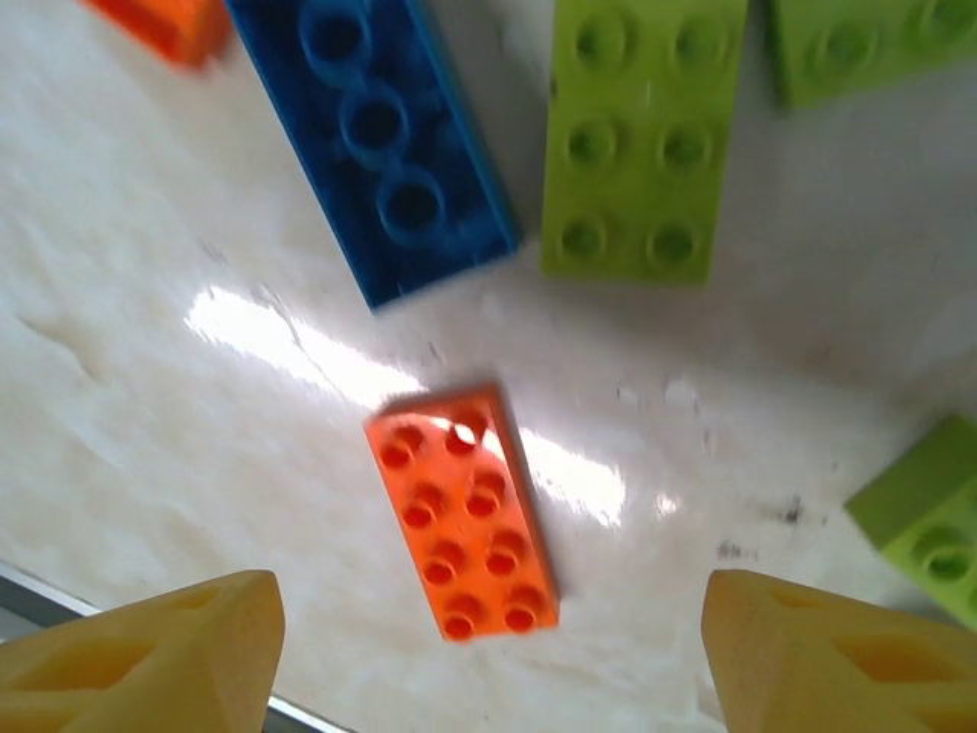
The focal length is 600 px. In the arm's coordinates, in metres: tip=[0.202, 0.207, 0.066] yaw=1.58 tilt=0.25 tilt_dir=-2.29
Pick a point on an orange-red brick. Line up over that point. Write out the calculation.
Orange-red brick: pixel (461, 512)
Spot straight below the gripper: (535, 453)
Error right in the image ≈ -0.016 m
Error up in the image ≈ -0.012 m
Image right, in the arm's axes = (cos(yaw), sin(yaw)) = (cos(1.58), sin(1.58)) = (-0.009, 1.000)
Image up, in the arm's axes = (-sin(yaw), cos(yaw)) = (-1.000, -0.009)
Move = error right × image right + error up × image up = -0.016 × (-0.009, 1.000) + (-0.012) × (-1.000, -0.009) = (0.012, -0.016) m
Goal = tip + move = (0.202, 0.207) + (0.012, -0.016) = (0.214, 0.191) m
Distance to move = √(0.012² + (-0.016)²) = 0.02000 m
Lined up already (within 0.02 m)? 0.02000 ≥ 0.02, so no
